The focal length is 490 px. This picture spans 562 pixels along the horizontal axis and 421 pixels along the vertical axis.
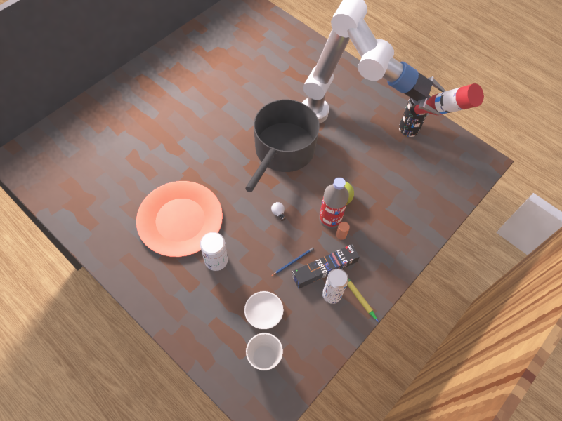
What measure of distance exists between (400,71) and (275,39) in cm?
69.4

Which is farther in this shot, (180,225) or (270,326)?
(180,225)

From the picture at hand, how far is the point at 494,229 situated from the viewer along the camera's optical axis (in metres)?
2.528

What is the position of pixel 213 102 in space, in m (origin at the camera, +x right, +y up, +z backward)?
(-0.228, 0.367, -1.677)

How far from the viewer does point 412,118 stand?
1.551 meters

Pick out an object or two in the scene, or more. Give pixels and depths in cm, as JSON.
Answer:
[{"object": "bottle", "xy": [453, 100], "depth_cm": 131.2}, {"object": "can", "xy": [213, 251], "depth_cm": 128.5}, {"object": "cup", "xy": [264, 351], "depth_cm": 128.3}, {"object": "pencil", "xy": [293, 261], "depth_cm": 140.3}]

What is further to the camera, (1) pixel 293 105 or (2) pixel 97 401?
(2) pixel 97 401

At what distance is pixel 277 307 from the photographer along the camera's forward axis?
4.384 feet

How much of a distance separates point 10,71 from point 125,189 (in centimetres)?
46.2

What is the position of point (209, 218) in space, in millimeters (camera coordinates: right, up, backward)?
(-211, -24, -1457)

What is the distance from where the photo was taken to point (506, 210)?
8.470 ft

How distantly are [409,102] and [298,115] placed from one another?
35.1cm

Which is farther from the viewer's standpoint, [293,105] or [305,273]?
[293,105]

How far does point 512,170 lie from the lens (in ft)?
8.873

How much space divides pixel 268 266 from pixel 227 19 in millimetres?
1016

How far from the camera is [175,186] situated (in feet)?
4.916

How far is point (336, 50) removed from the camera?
1.363m

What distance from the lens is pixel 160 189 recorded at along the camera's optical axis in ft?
4.891
